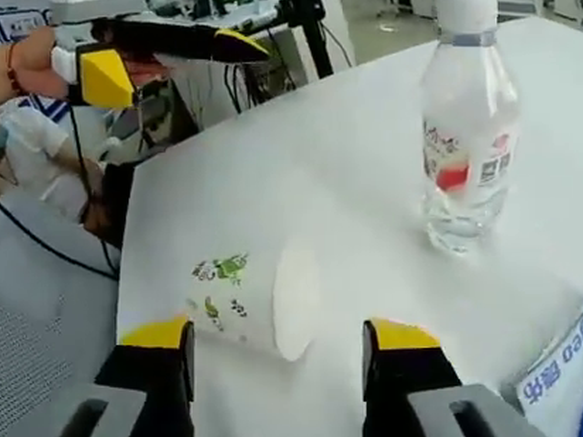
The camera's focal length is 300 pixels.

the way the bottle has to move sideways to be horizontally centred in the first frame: left.
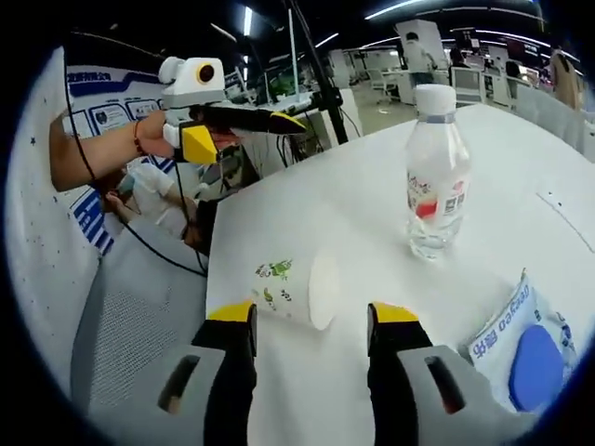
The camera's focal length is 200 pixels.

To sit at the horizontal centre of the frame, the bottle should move left.
